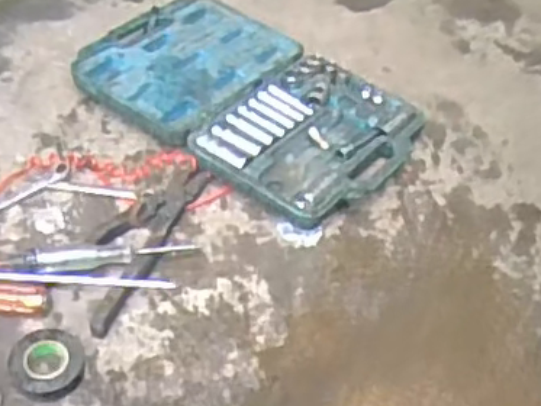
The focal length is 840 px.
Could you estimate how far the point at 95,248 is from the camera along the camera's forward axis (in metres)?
0.82

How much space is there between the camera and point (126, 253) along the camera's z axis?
82.4 centimetres

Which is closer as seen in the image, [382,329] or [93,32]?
[382,329]

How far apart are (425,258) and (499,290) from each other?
0.08m

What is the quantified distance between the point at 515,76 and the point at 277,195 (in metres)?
0.41

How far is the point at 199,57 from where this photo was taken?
1009 mm

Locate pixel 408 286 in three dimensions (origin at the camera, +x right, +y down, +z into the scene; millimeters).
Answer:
(139, 84, 846)

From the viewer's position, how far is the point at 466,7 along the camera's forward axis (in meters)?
1.16

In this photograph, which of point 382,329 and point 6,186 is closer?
point 382,329

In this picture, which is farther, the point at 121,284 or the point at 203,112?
the point at 203,112

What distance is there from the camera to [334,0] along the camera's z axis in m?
1.15

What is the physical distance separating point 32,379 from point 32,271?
0.360 feet

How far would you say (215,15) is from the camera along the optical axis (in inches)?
42.37

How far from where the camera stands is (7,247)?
2.750 ft

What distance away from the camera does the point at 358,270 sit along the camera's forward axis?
2.803ft

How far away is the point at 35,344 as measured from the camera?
754 millimetres

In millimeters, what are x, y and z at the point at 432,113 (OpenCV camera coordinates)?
(198, -109, 1026)

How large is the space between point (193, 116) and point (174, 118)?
21 mm

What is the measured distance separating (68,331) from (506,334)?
419 mm

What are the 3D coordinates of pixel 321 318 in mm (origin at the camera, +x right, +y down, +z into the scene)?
(49, 112, 814)

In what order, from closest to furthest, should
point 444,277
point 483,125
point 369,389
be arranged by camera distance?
point 369,389
point 444,277
point 483,125

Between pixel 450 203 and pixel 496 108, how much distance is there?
0.595 feet

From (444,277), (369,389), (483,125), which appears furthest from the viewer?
(483,125)
